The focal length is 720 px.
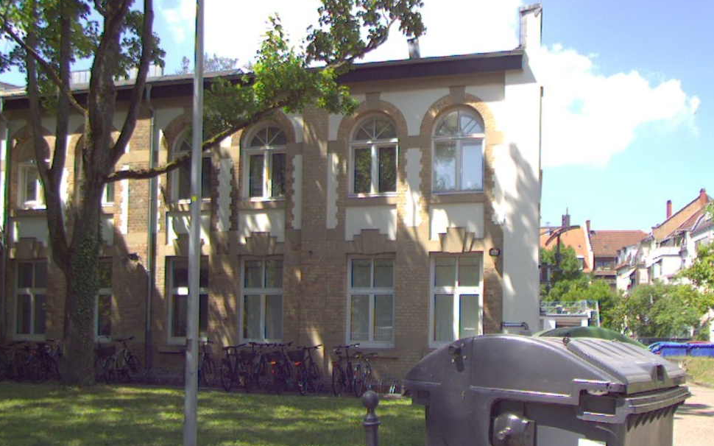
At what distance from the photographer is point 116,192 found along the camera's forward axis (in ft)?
65.4

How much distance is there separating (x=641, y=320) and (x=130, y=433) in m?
75.5

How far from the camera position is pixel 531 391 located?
302 centimetres

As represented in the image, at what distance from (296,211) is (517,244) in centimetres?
557

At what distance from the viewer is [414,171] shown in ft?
59.3

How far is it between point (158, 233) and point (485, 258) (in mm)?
8646

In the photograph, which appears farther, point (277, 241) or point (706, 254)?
point (706, 254)

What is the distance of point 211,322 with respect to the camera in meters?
18.7

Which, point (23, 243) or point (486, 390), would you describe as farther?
point (23, 243)

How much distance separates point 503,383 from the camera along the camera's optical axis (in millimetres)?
3069

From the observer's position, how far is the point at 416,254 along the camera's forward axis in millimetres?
17795

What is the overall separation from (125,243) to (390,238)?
7.29m

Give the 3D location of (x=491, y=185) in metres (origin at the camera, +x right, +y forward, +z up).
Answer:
(3.17, 17.61, 0.83)

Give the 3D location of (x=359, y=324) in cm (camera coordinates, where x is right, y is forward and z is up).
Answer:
(5, 1861, -253)

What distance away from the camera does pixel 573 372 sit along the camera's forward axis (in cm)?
292

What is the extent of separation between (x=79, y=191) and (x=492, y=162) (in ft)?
30.8

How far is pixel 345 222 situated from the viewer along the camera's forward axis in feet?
60.2

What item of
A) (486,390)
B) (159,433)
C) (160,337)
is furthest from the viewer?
(160,337)

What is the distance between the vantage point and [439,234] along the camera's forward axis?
1767 cm

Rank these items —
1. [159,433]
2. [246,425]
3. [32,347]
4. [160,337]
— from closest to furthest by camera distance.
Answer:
[159,433], [246,425], [32,347], [160,337]

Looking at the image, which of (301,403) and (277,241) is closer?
(301,403)

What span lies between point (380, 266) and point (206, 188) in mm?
4973

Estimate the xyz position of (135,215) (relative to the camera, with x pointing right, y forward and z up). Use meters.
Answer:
(-6.02, 19.55, 0.20)
